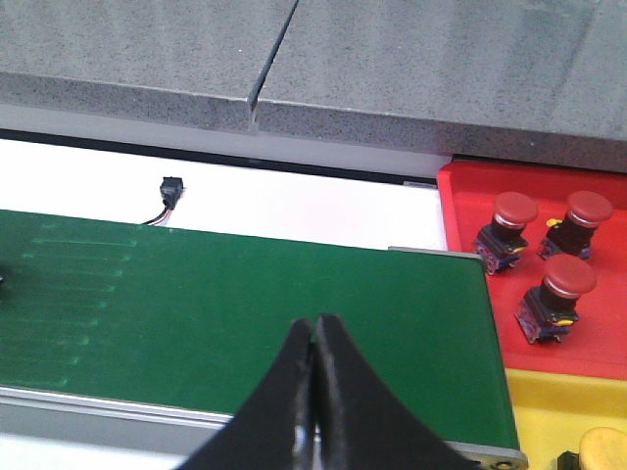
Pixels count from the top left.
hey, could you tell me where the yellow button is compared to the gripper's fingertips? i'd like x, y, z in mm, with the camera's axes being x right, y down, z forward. 166, 95, 162
